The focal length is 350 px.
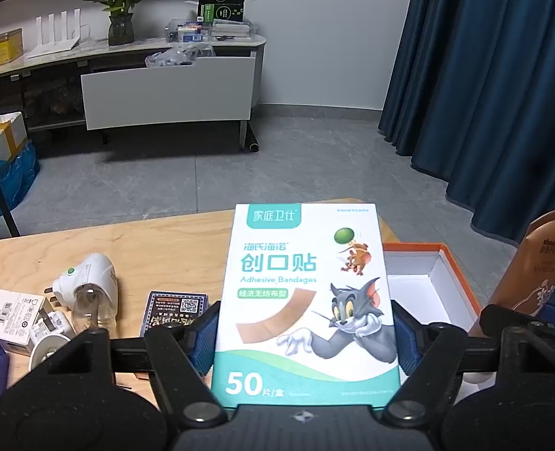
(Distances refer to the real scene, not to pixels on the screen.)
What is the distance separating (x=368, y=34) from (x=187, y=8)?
33.23 inches

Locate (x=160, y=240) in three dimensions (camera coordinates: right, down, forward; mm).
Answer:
(-138, 17, 394)

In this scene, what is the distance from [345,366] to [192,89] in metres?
1.127

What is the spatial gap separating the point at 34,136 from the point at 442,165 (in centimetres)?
176.3

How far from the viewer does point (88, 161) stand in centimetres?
123.0

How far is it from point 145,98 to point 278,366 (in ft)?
3.745

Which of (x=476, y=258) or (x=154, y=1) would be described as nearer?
(x=476, y=258)

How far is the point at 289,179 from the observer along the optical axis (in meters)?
1.258

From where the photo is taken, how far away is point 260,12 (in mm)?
1325

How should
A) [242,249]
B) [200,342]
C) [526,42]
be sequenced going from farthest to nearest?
[526,42]
[242,249]
[200,342]

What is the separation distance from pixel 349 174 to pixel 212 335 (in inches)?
49.97

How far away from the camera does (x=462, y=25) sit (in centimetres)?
100.6

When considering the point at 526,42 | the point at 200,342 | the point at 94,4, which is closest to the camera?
the point at 200,342

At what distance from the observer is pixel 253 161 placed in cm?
133.3

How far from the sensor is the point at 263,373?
11.4 centimetres

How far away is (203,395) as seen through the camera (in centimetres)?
6.7

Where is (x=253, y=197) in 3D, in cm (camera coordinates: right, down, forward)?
(-7.8, -9.4, 115.0)

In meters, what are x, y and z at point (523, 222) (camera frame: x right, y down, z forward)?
(0.845, -0.014, 0.988)

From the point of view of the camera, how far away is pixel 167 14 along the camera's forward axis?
1243 millimetres

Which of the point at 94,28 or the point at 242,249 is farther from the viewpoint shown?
the point at 94,28

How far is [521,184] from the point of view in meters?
0.934

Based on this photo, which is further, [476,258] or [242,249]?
[476,258]
